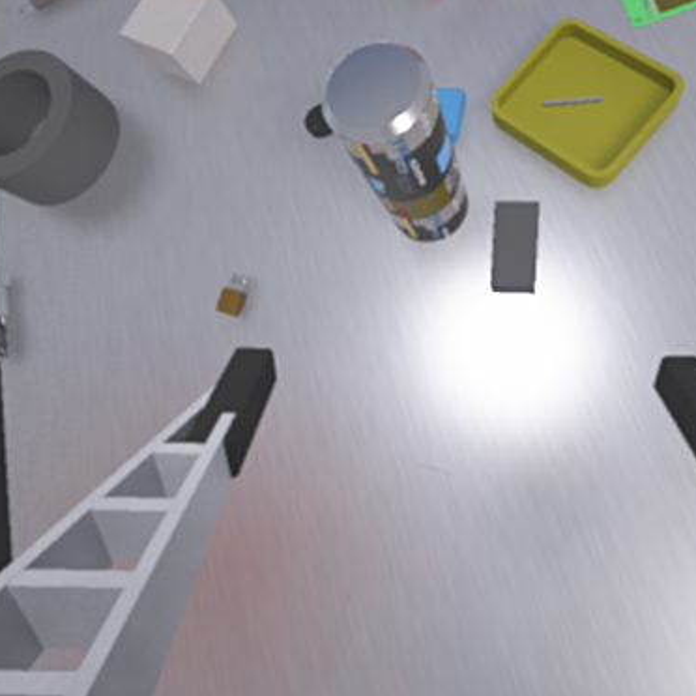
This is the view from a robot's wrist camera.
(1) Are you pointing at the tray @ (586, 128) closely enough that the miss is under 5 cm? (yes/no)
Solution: no
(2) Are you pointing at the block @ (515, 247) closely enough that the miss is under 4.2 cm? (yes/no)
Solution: no
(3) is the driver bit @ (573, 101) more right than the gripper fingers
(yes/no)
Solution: yes
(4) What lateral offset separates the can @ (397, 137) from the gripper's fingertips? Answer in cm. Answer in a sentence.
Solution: In the left-right direction, the can @ (397, 137) is displaced from the claw by 2.2 cm left.
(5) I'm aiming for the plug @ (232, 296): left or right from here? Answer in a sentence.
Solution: In this image, the plug @ (232, 296) sits on the gripper's left.
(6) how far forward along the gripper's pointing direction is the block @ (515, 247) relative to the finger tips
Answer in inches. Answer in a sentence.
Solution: The gripper's remaining advance to be level with the block @ (515, 247) is 8.3 in.
